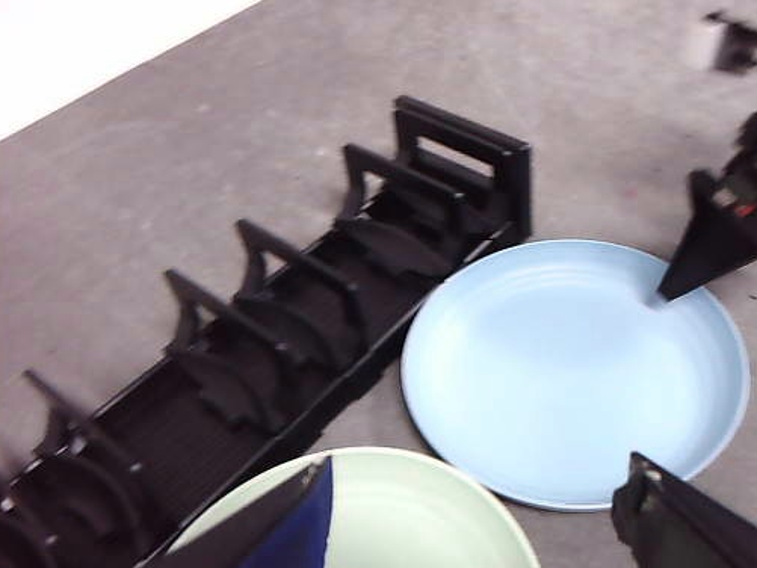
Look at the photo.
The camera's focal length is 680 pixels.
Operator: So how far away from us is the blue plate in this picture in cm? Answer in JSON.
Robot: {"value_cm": 43.2}
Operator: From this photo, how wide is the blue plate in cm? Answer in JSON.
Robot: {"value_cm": 20.4}
